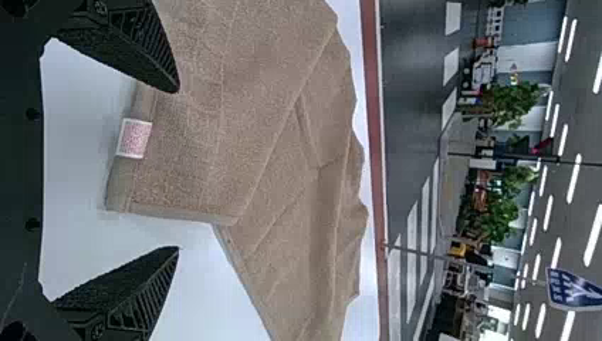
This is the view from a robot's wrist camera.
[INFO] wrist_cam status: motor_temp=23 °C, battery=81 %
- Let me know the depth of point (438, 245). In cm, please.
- 699.4 cm or so.
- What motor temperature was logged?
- The logged motor temperature was 23 °C.
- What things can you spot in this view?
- I can see two black gripper fingers, a brown cloth with a small tag, a white surface, green plants, white floor markings, a blue sign and rows of ceiling lights.
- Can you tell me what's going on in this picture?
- A black two-fingered gripper is held over a rumpled brown cloth on a white surface, with a large indoor space turned sideways in the background.
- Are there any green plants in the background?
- Yes, there are several.
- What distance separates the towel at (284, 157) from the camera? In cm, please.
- Maybe 36.9 cm.
